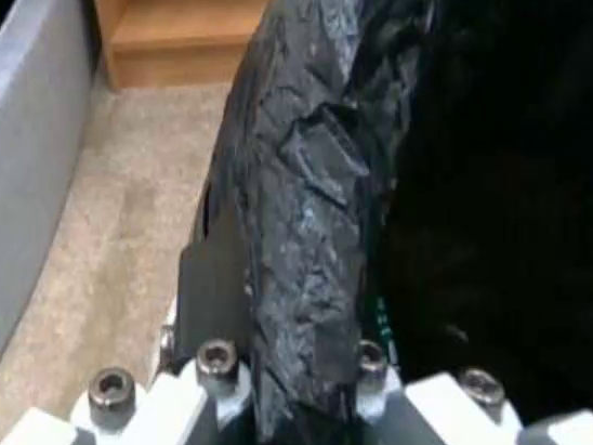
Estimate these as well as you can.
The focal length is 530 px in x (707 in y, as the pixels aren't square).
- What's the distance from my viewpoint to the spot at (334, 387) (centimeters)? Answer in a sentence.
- It's 9.3 cm away.
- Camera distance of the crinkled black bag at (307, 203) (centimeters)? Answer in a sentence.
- The camera is 10.0 cm from the crinkled black bag at (307, 203).
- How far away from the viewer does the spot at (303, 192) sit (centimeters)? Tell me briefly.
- Roughly 10.1 cm.
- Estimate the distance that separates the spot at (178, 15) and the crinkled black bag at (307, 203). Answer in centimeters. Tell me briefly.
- Roughly 83.6 cm in a straight line.
